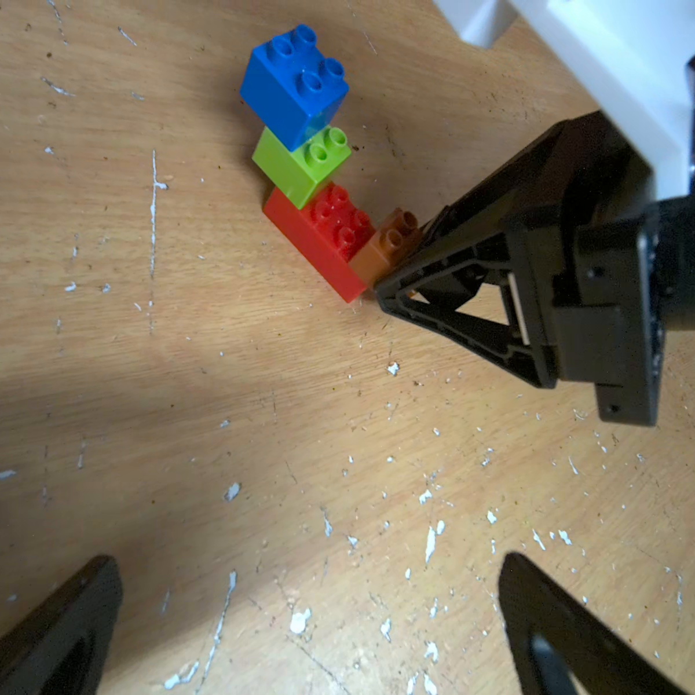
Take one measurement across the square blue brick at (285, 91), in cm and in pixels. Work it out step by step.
Actual span ≈ 3.3 cm
Endpoints: (257, 115), (326, 58)
Span in the image = sqrt((326 - 257)^2 + (115 - 58)^2) = 89 px
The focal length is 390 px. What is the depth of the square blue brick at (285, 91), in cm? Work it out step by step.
Depth = focal length * actual span / span in the image = 390 * 3.3 / 89 = 14.5 cm
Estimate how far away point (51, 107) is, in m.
0.165
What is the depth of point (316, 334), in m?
0.194
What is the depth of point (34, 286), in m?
0.143
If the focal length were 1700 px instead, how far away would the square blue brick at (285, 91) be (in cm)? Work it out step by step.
Depth = focal length * actual span / span in the image = 1700 * 3.3 / 89 = 63.0 cm
